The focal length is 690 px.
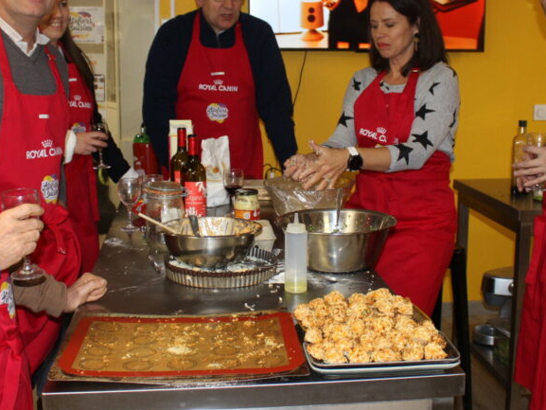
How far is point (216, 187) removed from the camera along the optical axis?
2757mm

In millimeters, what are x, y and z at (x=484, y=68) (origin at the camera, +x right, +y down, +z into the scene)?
(1419, -916, 4564)

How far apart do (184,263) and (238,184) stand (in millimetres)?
917

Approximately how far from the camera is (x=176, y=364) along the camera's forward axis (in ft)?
4.39

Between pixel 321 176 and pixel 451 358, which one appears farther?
pixel 321 176

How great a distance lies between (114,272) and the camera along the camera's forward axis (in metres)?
1.98

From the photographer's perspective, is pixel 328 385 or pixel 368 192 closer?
pixel 328 385

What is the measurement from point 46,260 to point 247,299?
0.70m

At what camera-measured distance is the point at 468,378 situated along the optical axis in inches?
123

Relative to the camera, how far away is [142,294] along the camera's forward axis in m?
1.79

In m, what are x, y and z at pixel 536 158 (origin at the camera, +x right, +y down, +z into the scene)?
(0.88, -0.16, 2.28)

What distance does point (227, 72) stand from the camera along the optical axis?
11.8 ft

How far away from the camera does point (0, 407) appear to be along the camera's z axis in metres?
1.53

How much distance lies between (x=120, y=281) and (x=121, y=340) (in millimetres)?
467

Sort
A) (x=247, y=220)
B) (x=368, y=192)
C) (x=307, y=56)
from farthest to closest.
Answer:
(x=307, y=56), (x=368, y=192), (x=247, y=220)

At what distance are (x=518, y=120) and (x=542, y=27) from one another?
2.10 ft

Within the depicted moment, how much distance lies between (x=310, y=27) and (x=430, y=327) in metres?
3.24

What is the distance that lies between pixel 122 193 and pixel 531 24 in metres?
3.33

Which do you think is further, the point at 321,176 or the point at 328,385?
the point at 321,176

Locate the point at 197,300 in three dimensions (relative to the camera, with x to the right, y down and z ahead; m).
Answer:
(-0.19, 0.24, 1.74)

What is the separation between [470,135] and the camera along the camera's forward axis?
15.2ft

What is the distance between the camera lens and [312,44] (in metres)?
4.38

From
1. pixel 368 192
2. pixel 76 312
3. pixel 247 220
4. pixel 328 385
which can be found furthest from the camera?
pixel 368 192
